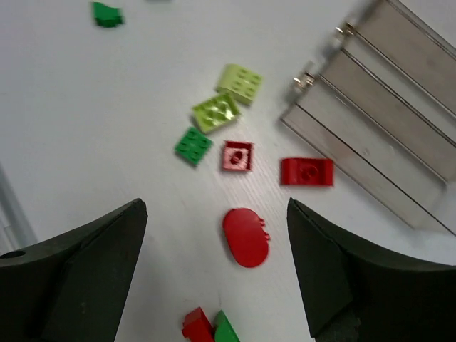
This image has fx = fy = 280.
**Tool tip moves 0.3 m along its heading. Still short of the red lego at pixel [300, 171] afterwards?**
No.

**Is the gripper currently to the right of the red lego at pixel [300, 171], so that it must move left?**
No.

**The gripper needs to line up with the green brick at pixel [239, 81]; what side-to-side move does that take? (in m) Round it. Tell me briefly.**
0.02 m to the right, more or less.

**Test item: indicate whether the dark green lego at pixel [107, 17] is located left or right of the gripper. Answer in a sentence.**
The answer is left.

**State whether the red square plastic brick at pixel [198, 330] appears left or right of the gripper. Tell me briefly.**
Left, that's it.

**If we only count the gripper's forward direction, how far is the dark green lego at pixel [107, 17] from the fingertips? (in m) Round it. Tell me briefly.**
0.25 m forward.

